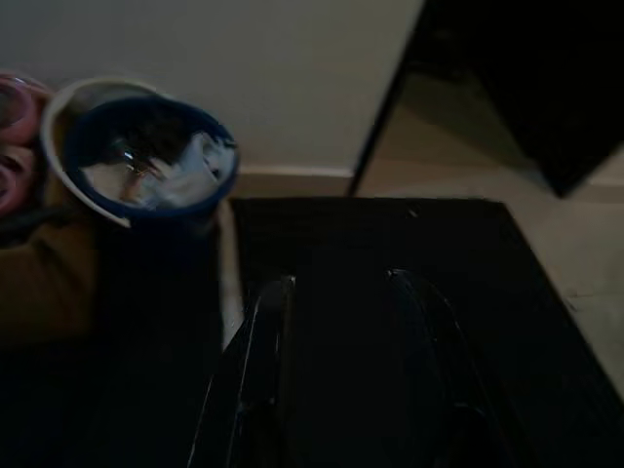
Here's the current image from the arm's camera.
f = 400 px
**I need to know which is nearer the camera, pixel (552, 378) or pixel (166, 214).**
Pixel (166, 214)

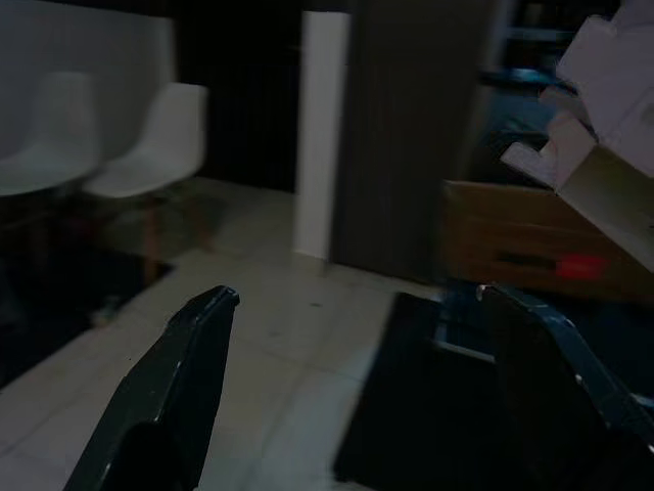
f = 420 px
**I need to know which is nearer the camera, pixel (123, 420) or pixel (450, 257).**
Pixel (123, 420)

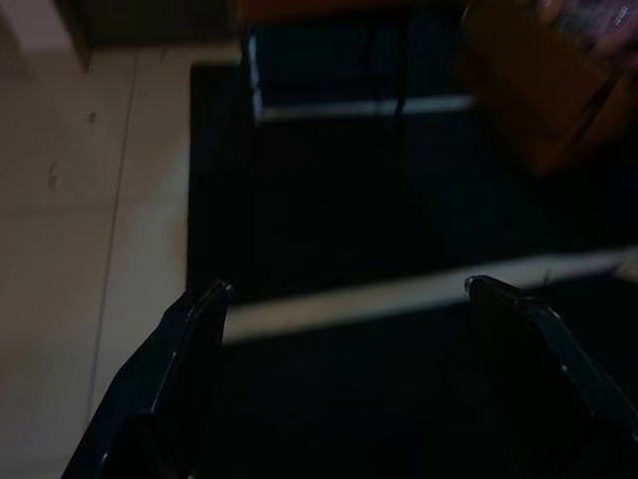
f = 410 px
**I need to know which is nearer the camera, pixel (521, 303) or pixel (580, 136).**
Pixel (521, 303)

